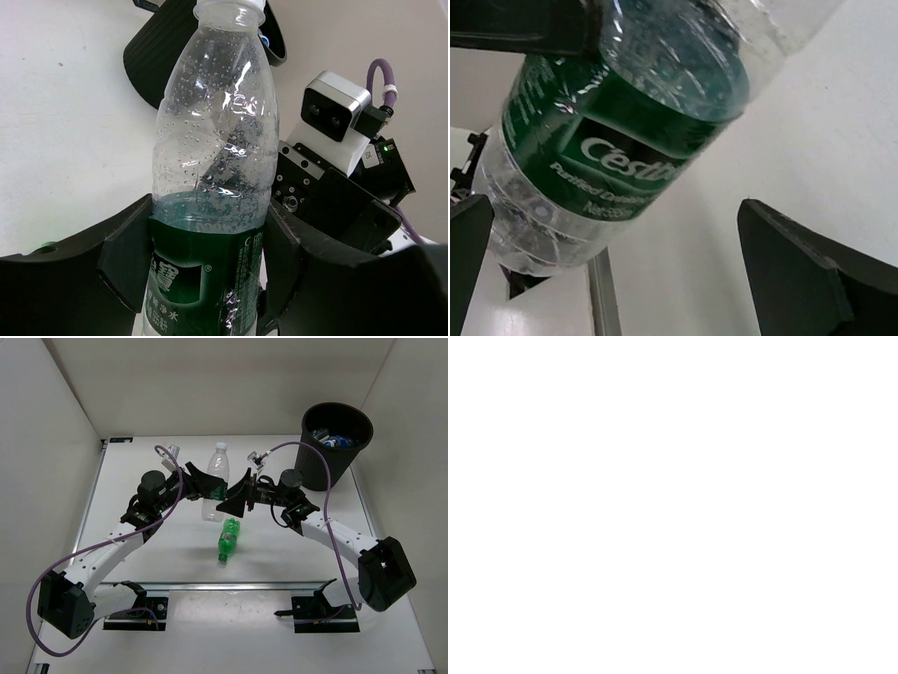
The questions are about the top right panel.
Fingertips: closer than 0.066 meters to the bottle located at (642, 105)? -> Yes.
